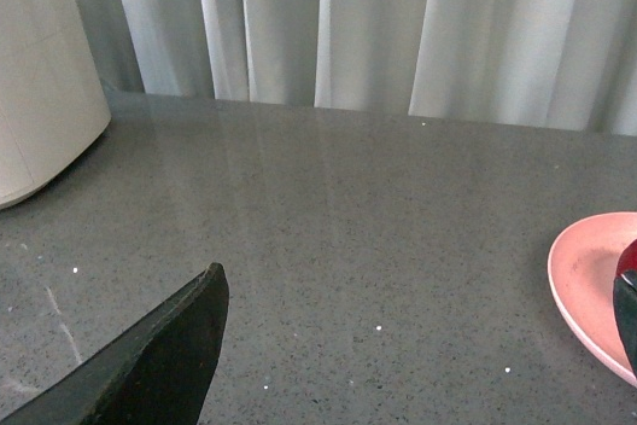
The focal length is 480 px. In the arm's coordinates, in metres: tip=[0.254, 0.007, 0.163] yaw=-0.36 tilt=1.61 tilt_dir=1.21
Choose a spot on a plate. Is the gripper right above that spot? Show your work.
Plate: at (585, 251)
Going straight down, the gripper lands: below the picture
Gap right in the picture ≈ 0.204 m
Gap up in the picture ≈ 0.297 m
Picture right, in the arm's axes = (cos(yaw), sin(yaw)) = (cos(-0.36), sin(-0.36)) = (0.936, -0.352)
Picture up, in the arm's axes = (-sin(yaw), cos(yaw)) = (0.352, 0.936)
Move = gap right × picture right + gap up × picture up = 0.204 × (0.936, -0.352) + 0.297 × (0.352, 0.936) = (0.295, 0.206) m
New position = tip + move = (0.254, 0.007) + (0.295, 0.206) = (0.549, 0.213) m
Distance to move = √(0.295² + 0.206²) = 0.360 m
Lined up (within 0.02 m)? 0.360 ≥ 0.02, so no
